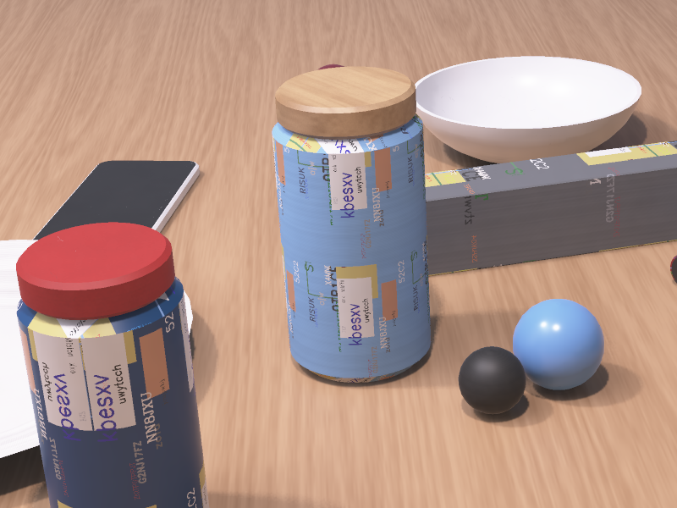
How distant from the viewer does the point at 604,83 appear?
975 mm

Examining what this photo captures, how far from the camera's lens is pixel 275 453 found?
623 millimetres

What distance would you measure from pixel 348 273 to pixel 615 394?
13.8cm

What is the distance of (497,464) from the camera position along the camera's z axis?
0.605 meters

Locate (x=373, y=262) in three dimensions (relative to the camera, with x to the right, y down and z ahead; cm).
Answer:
(1.6, 0.4, 64.4)

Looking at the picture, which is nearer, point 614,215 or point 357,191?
point 357,191

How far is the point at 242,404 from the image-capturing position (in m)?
0.664

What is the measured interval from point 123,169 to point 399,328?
0.339m

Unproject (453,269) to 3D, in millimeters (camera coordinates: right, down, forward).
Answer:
(64, 9, 780)

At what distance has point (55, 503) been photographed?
0.547m

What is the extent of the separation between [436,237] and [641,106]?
317 millimetres

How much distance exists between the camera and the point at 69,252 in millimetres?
522

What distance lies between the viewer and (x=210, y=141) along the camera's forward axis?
100.5 centimetres

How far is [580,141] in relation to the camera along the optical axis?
885 millimetres

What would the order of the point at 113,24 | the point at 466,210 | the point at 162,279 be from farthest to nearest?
1. the point at 113,24
2. the point at 466,210
3. the point at 162,279

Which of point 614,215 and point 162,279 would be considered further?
point 614,215

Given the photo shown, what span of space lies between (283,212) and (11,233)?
11.07 inches
